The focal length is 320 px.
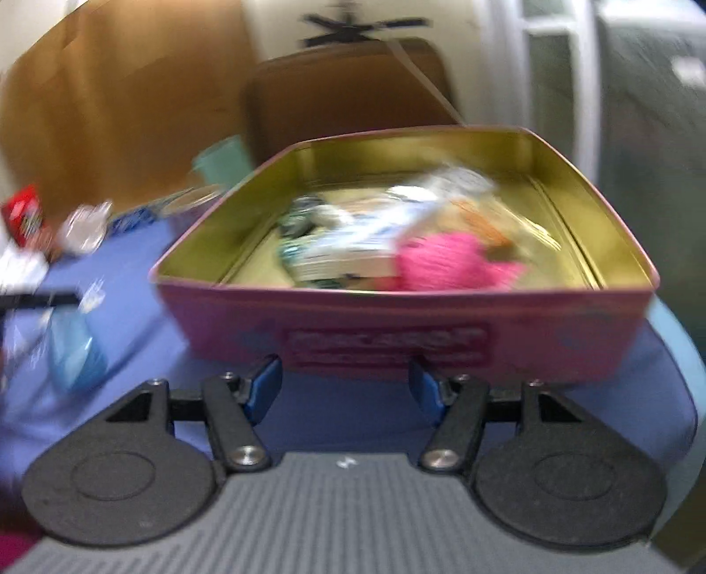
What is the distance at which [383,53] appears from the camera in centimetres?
44.9

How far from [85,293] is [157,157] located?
32.7cm

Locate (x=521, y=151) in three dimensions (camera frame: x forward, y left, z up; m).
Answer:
(0.328, -0.211, 0.155)

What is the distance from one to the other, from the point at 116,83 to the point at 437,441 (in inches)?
28.98

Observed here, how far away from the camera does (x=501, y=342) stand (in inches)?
5.18

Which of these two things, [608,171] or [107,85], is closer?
[608,171]

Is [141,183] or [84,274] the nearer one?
[84,274]

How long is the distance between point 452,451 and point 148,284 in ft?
1.214

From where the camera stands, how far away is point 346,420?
0.162 meters

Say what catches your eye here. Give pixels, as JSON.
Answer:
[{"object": "tin", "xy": [397, 335]}]

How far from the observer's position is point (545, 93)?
41.7cm

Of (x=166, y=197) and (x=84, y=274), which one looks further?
(x=166, y=197)

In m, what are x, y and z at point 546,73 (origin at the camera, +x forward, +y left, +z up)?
(0.389, -0.338, 0.346)

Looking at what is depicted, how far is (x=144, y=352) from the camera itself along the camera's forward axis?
230 mm

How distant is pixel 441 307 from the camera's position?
0.399ft

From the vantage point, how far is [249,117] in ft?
1.677

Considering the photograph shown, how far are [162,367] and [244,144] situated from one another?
463 millimetres

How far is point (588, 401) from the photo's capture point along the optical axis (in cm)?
13.3
